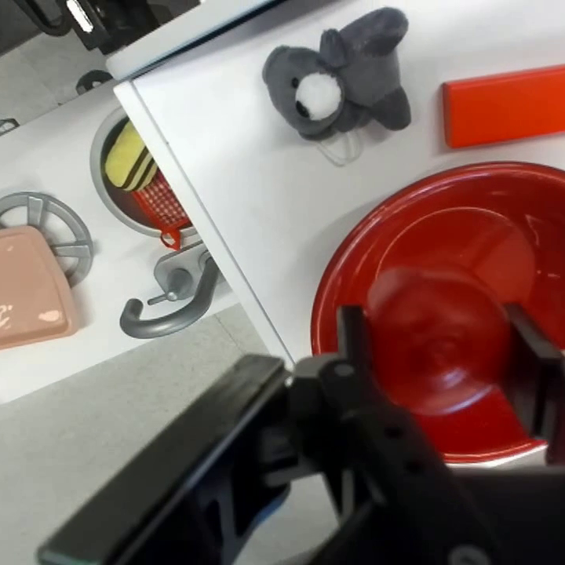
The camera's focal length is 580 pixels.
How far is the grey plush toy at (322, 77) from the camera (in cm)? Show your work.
Physical size: about 5.6 cm
Endpoints: (267, 85), (398, 68)
Apparent size = sqrt((398 - 267)^2 + (85 - 68)^2) = 132 px
Distance from the camera = focal length * physical size / apparent size = 580 * 5.6 / 132 = 24.6 cm
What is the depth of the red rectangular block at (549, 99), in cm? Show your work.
Physical size: about 2.9 cm
Endpoints: (545, 67), (555, 133)
Apparent size = sqrt((555 - 545)^2 + (133 - 67)^2) = 67 px
Distance from the camera = focal length * physical size / apparent size = 580 * 2.9 / 67 = 25.1 cm
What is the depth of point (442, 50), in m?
0.26
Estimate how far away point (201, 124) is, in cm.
27.1
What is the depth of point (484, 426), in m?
0.30
